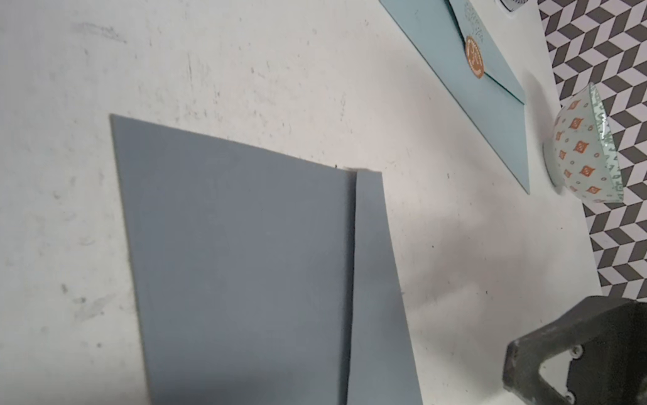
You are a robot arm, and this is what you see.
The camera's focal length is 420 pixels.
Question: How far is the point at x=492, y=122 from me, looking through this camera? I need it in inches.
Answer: 13.8 inches

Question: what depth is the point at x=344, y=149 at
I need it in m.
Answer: 0.189 metres

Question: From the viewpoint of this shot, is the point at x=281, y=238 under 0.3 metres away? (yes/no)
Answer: Yes

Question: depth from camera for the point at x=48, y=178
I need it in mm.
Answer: 99 millimetres

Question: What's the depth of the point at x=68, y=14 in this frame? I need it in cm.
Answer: 11.6 centimetres

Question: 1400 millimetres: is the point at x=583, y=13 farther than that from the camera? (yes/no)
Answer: No

